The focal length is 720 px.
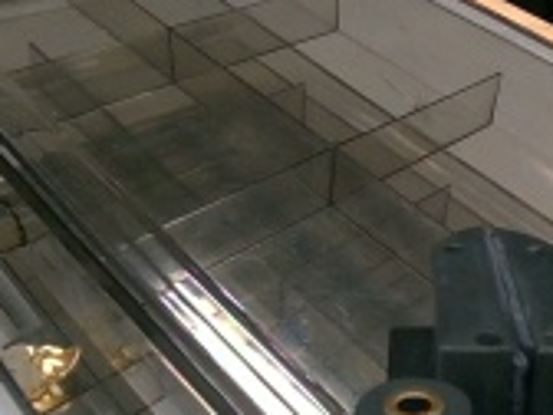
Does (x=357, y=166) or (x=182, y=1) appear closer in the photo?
(x=357, y=166)

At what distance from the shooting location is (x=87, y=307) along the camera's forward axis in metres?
0.141

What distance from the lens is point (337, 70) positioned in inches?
9.92

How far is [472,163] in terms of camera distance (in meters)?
0.209

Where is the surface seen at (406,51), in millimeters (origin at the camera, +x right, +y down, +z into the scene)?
(43, -51, 232)

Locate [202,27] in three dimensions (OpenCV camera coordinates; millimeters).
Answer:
(-20, -53, 223)

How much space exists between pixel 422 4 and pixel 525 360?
171 mm

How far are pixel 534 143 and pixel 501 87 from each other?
2.0cm

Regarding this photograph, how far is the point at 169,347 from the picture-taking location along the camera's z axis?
11.2 cm

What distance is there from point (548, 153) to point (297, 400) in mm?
131

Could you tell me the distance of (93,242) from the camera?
0.421 ft

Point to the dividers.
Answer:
(274, 126)

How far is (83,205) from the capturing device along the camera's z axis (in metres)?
0.135

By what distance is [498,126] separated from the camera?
0.208 meters

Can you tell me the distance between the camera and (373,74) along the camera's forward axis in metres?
0.247

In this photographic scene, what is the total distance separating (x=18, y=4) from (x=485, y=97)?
15.6 centimetres
